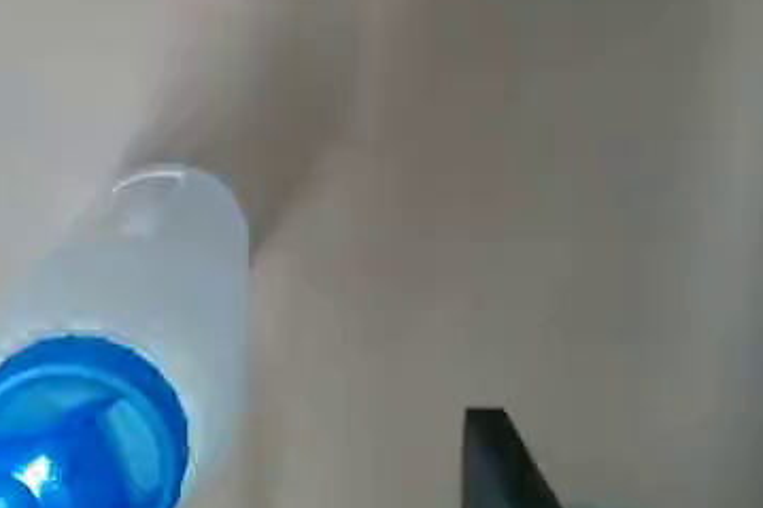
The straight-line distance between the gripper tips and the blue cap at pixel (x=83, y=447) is 7 cm.
